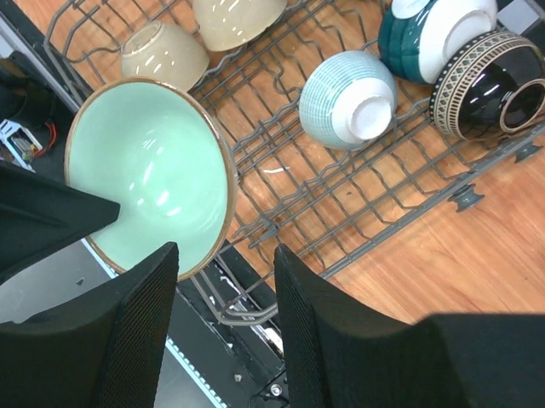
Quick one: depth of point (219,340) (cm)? 48.0 cm
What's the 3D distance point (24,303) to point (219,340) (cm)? 30.5 cm
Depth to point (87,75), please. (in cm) 51.0 cm
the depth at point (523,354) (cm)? 3.3 cm
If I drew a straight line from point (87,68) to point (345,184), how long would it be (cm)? 40.3 cm
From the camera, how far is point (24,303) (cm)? 51.5 cm
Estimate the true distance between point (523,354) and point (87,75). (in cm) 59.4 cm
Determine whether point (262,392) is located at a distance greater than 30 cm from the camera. Yes
